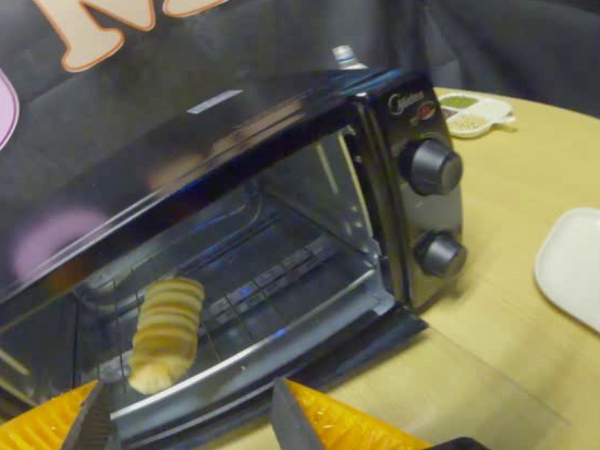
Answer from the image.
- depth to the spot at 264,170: 6.3 inches
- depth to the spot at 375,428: 3.9 inches
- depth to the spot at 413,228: 8.7 inches
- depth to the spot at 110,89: 20.7 inches
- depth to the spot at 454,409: 7.8 inches
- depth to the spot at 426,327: 9.4 inches
